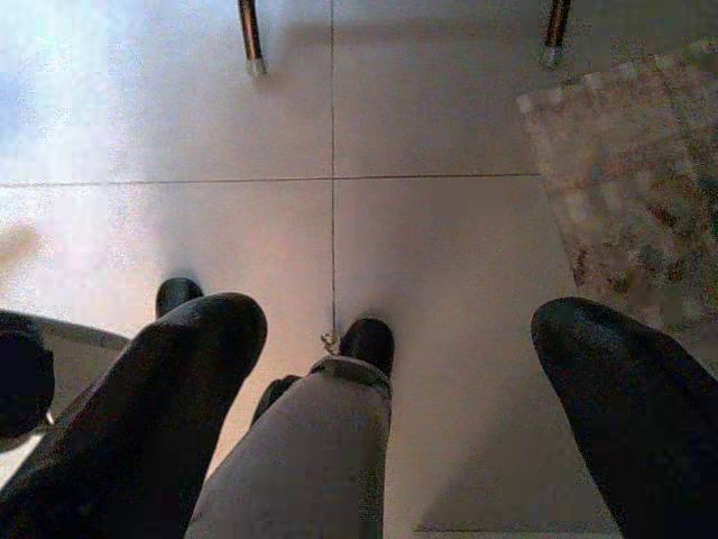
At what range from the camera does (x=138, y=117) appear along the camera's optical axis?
63.4 cm

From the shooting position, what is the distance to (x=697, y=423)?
0.200ft

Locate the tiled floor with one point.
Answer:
(449, 225)

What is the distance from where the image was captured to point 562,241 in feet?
2.025

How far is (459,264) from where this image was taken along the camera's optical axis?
612mm

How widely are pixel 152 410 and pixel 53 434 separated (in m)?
0.013

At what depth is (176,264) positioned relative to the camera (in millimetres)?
621

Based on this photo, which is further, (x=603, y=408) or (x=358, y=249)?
(x=358, y=249)

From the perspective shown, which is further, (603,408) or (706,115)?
(706,115)

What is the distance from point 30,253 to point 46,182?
10.2 centimetres

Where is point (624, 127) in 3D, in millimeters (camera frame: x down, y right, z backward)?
(-188, 366, -623)

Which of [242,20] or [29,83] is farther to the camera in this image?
[29,83]

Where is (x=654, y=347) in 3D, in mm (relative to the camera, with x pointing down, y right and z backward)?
(13, 47, -71)

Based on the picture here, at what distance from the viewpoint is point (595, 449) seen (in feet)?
0.267

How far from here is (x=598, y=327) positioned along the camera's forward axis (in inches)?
3.19

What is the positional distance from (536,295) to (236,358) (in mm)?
585

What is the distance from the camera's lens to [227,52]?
631mm

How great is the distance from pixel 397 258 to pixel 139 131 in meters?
0.402
